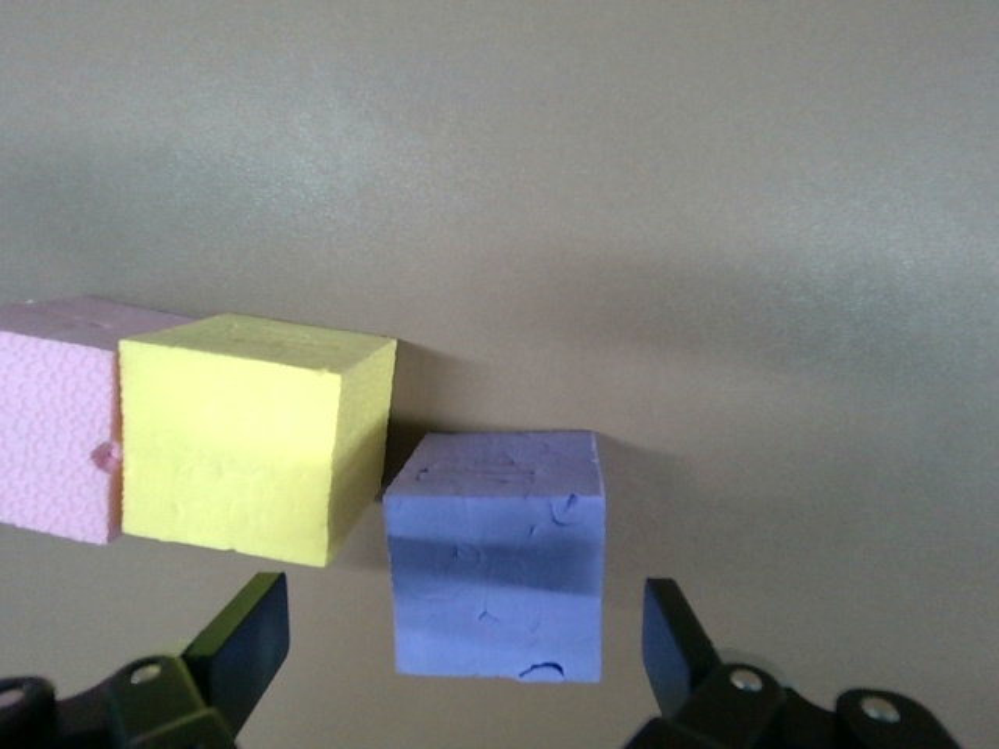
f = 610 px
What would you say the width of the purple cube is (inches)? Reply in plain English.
Side to side, the width of the purple cube is about 2.4 inches.

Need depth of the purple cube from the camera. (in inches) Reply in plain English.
The z-distance from the camera to the purple cube is 6.8 inches.

